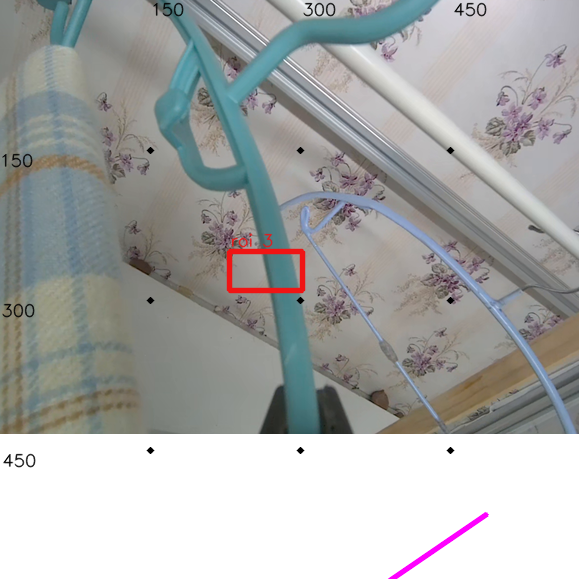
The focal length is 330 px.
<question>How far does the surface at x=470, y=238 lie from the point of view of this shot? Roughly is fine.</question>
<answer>About 0.46 m.</answer>
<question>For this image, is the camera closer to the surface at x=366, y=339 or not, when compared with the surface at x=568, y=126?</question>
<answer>Nope.</answer>
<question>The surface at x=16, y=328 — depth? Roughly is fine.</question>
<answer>About 0.10 m.</answer>
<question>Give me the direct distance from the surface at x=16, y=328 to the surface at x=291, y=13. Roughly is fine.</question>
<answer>About 0.14 m.</answer>
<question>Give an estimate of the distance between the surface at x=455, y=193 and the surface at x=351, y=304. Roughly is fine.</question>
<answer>About 0.26 m.</answer>
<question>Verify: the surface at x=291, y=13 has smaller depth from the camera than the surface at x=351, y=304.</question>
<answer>Yep.</answer>
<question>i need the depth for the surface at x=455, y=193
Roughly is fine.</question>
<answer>About 0.45 m.</answer>
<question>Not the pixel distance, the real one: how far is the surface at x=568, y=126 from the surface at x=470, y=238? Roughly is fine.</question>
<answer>About 0.18 m.</answer>
